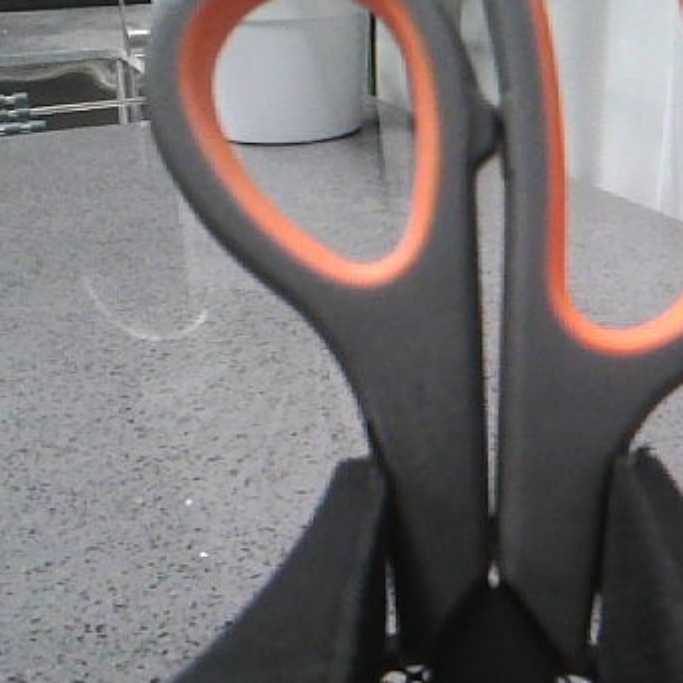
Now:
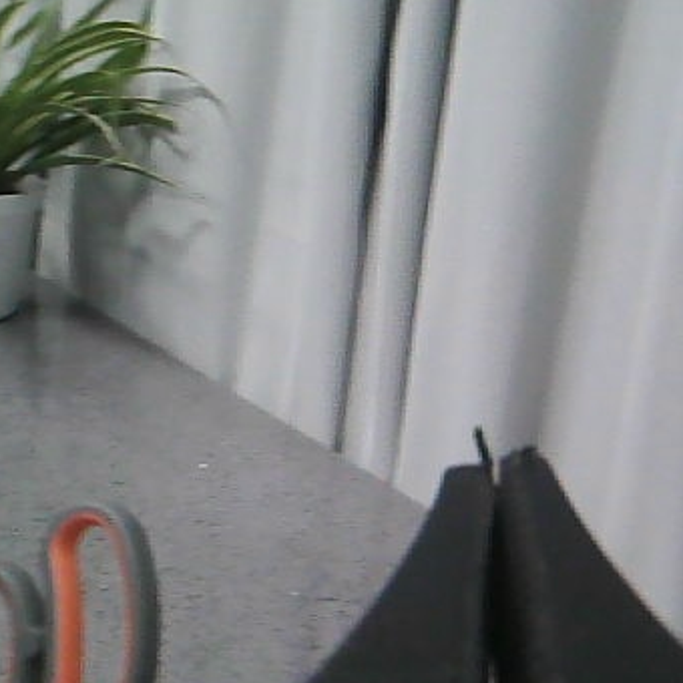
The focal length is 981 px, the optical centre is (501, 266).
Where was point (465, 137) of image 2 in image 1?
out of view
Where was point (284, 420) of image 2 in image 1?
[659, 211]
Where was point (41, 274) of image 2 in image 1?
[380, 97]
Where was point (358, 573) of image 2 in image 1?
out of view
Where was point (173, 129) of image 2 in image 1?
out of view
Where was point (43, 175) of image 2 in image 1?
out of view
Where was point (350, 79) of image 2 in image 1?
out of view
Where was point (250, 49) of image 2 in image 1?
out of view
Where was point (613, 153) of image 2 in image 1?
out of view
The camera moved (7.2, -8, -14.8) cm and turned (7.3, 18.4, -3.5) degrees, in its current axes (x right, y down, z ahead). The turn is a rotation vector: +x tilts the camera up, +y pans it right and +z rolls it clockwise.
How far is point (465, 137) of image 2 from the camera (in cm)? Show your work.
Match in image 1: out of view, so can't triangulate
Estimated depth ≈ 66.1 cm
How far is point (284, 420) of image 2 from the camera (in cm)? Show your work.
Match in image 1: (659, 211)
Lens distortion: small
With the camera's turn undone = (659, 211) rotated by (-7.3, -18.4, 3.5) degrees = (340, 337)
Disparity in y = 337 − 420 = -83 px
Pixels from centre = 337 − 266 = 71 px
Depth = (focal length × move down − pixels from centre × move ahead) ÷ disparity = (981 × (-8) − 71 × (-14.8)) ÷ (-83) = (-7848 − (-1050.8)) ÷ (-83) = -6797.2 ÷ (-83) = 81.9 cm
